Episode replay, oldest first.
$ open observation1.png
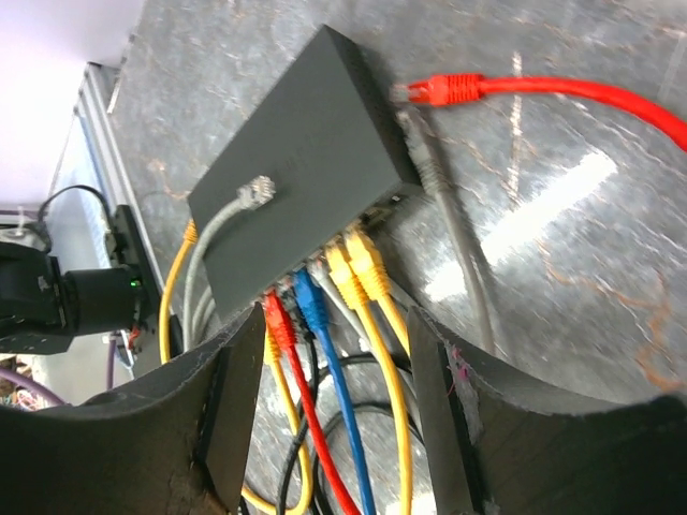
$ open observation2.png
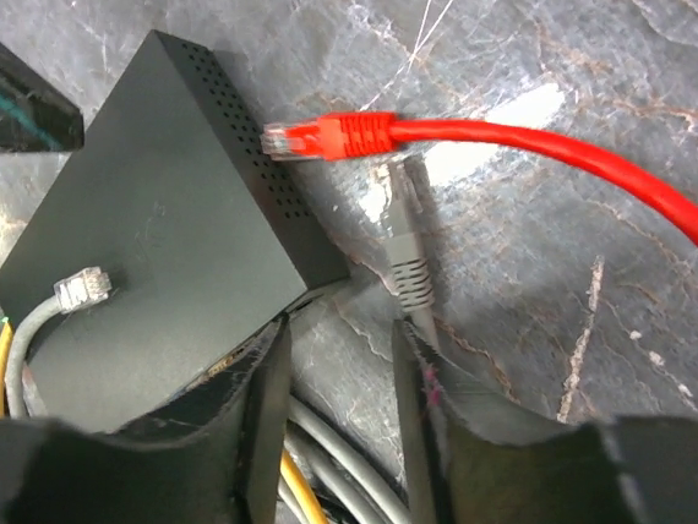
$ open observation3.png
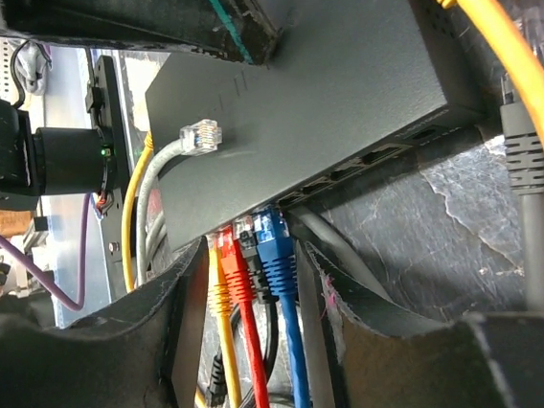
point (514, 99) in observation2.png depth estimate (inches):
4.9
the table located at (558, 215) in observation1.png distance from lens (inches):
6.5
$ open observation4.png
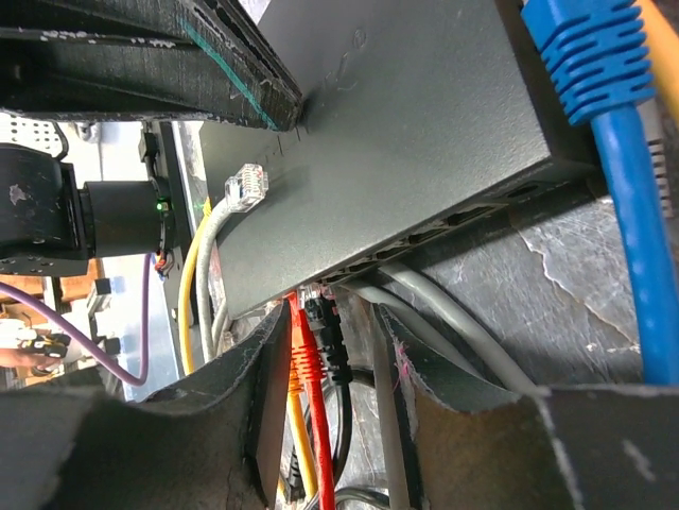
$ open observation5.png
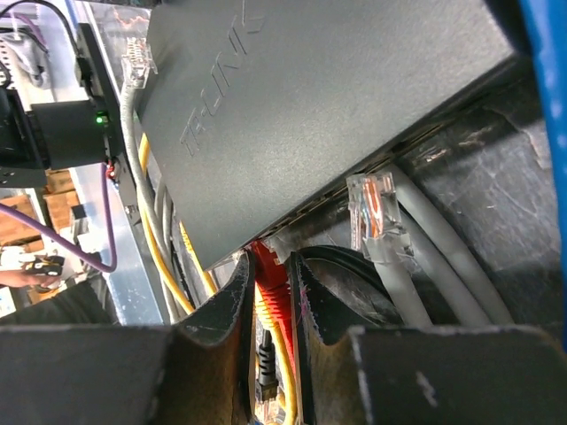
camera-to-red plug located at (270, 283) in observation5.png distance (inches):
5.2
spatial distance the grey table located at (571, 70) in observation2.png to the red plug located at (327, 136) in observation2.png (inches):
2.6
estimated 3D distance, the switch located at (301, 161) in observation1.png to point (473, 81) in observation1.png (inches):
3.7
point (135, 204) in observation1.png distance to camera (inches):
17.6
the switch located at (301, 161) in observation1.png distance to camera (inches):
8.8
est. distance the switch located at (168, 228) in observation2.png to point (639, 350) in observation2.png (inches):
5.6
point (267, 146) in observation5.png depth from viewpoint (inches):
4.0
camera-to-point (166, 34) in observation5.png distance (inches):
5.4
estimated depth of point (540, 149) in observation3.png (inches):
3.5
